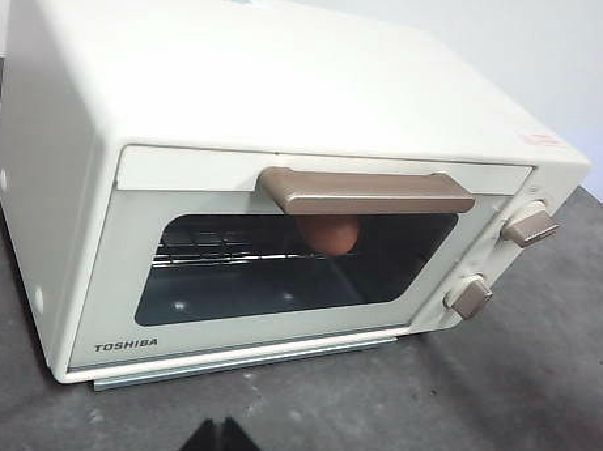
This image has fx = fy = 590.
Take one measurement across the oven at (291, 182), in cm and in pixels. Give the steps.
True size ≈ 27.2 cm
Edge pixels: (291, 4), (291, 358)
Size in the image = 358 − 4 = 354 px
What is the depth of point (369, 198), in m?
0.304
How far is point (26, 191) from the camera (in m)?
0.381
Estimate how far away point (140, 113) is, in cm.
26.5
